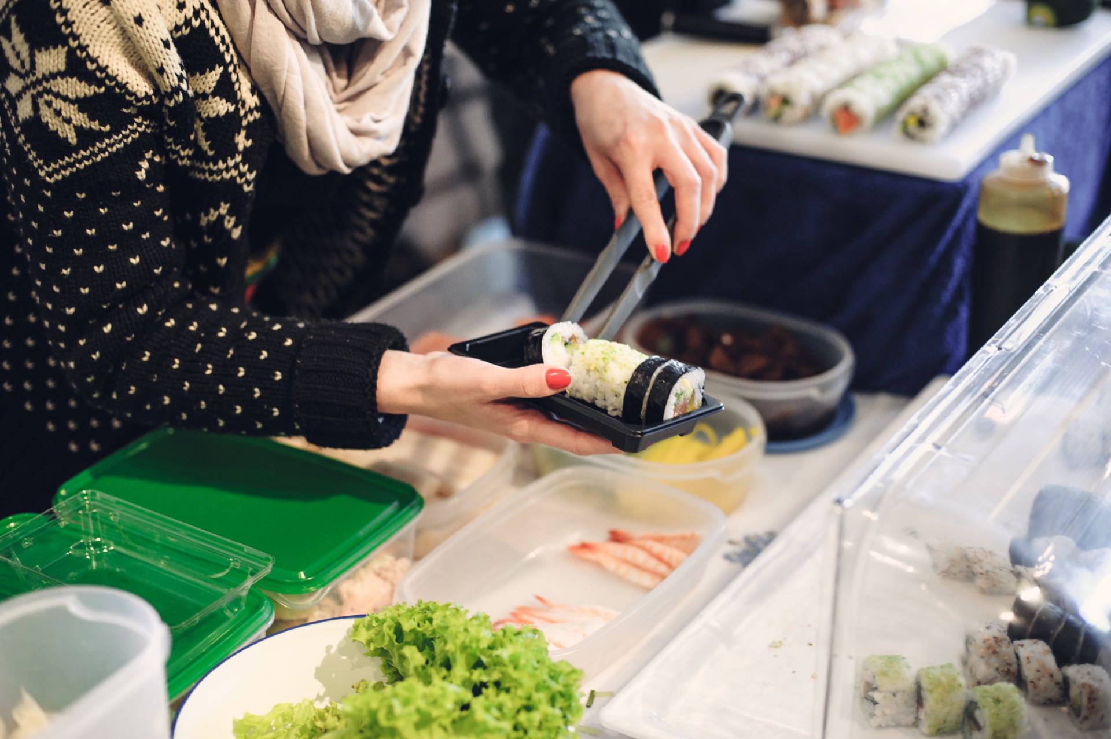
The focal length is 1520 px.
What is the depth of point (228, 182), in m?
1.019
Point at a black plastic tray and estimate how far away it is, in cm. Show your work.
Pixel: (574, 407)
Opposite edges: (459, 342), (685, 433)
Size in the image = sqrt((685 - 459)^2 + (433 - 342)^2) = 244 px
Actual size: about 15.6 cm
Distance from the camera = focal length * actual size / size in the image = 1520 * 15.6 / 244 = 97.2 cm
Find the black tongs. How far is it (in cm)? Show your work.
Pixel: (633, 229)
Opposite edges: (576, 322), (738, 94)
Size in the image = sqrt((738 - 576)^2 + (322 - 94)^2) = 280 px
Actual size: about 20.0 cm
Distance from the camera = focal length * actual size / size in the image = 1520 * 20.0 / 280 = 108.6 cm
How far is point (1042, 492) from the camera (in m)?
0.963
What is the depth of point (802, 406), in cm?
126.1
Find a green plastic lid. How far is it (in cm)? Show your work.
Pixel: (260, 499)
Opposite edges: (77, 475), (400, 529)
Size in the image = sqrt((400 - 77)^2 + (529 - 475)^2) = 327 px
Actual size: about 23.1 cm
Distance from the camera = focal length * actual size / size in the image = 1520 * 23.1 / 327 = 107.4 cm
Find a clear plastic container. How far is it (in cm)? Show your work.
Pixel: (559, 576)
Opposite edges: (403, 580), (723, 536)
Size in the image = sqrt((723 - 403)^2 + (580 - 536)^2) = 323 px
Actual size: about 23.7 cm
Distance from the camera = focal length * actual size / size in the image = 1520 * 23.7 / 323 = 111.5 cm
